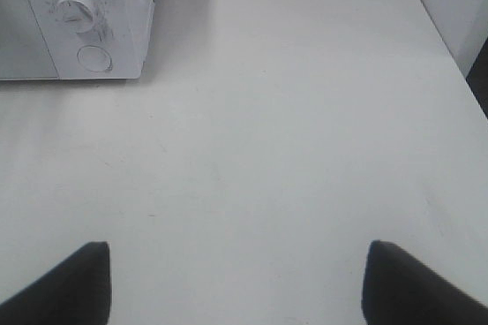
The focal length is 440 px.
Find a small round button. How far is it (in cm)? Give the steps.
Pixel: (94, 58)
Edge pixels: (78, 59), (111, 59)
Size in the image = 111 - 78 = 33 px
True size ≈ 3.5 cm
Depth = focal length · true size / size in the image = 440 · 3.5 / 33 = 46.7 cm
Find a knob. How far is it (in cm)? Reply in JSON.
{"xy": [77, 7], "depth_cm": 42.2}
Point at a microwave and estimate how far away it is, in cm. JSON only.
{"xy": [59, 21], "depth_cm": 45.1}
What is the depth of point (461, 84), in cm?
53.7
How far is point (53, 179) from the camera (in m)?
0.440
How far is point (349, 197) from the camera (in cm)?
42.7
